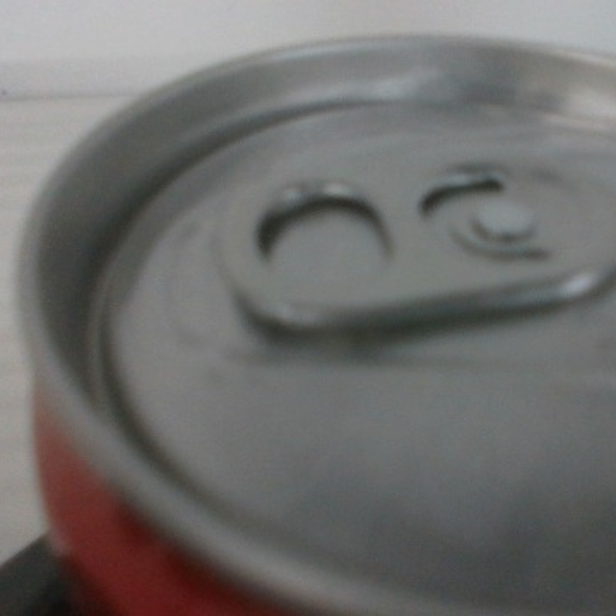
- Which way should the end effector shift to line up with the can seen at (483, 308), left or right?
- right
- I need the approach-axis distance from the fingertips to the can seen at (483, 308).
- roughly 11.9 centimeters
